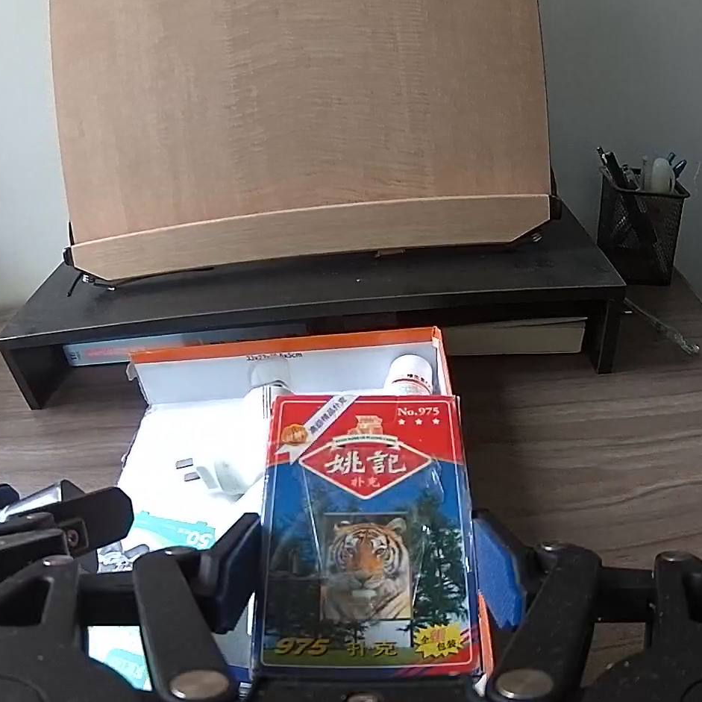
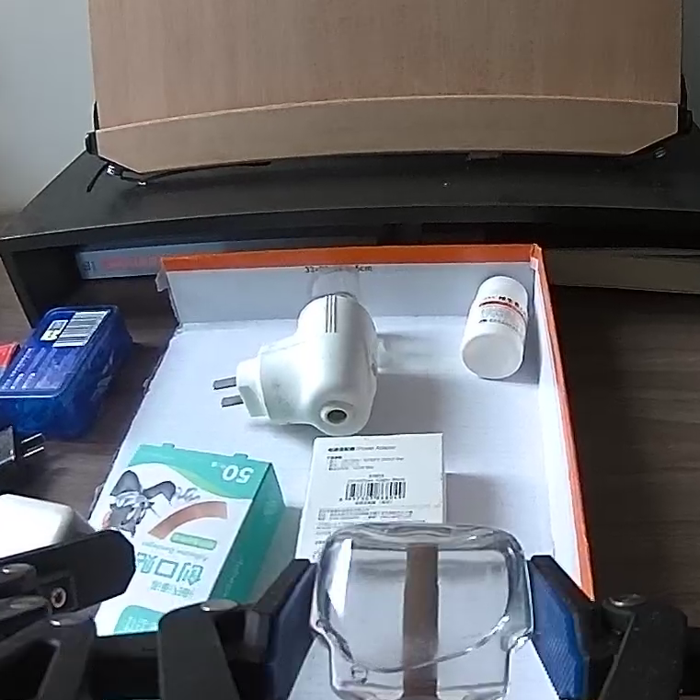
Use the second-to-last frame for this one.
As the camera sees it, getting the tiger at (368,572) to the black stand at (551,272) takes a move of 5.2 inches to the right, 4.9 inches up and 9.6 inches forward.
